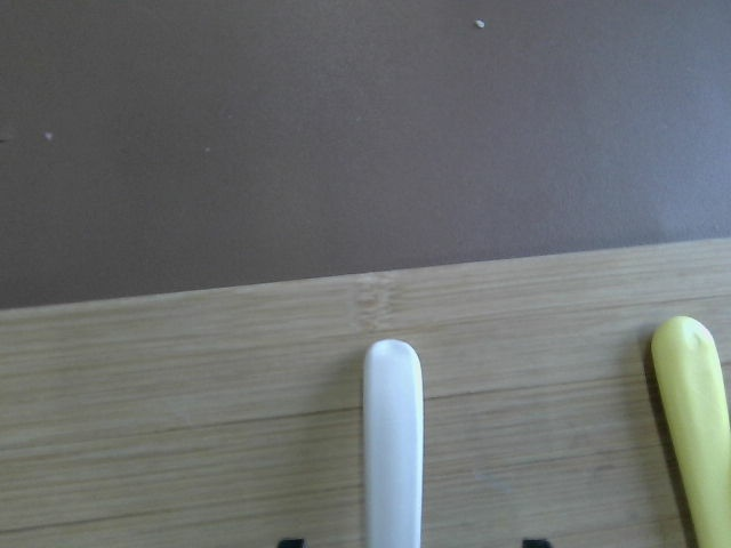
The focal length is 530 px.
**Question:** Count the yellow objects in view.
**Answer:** One.

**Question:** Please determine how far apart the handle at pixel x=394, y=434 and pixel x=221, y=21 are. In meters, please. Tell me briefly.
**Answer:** Straight line: 0.164 m.

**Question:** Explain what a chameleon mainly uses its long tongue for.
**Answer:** A chameleon mainly uses its long tongue to catch insects.

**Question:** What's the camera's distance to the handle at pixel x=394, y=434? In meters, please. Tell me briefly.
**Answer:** That's 0.148 m.

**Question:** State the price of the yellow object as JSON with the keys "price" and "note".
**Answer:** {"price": null, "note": "The price can't be told from the photo."}

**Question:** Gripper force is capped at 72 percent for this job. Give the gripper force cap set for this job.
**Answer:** 72 percent.

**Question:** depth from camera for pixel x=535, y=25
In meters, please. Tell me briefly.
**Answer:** It's 0.212 m away.

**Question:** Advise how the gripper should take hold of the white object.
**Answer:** Pinch it gently across its narrow sides.

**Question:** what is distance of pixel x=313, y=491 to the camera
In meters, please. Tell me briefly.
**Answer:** It's about 0.157 m away.

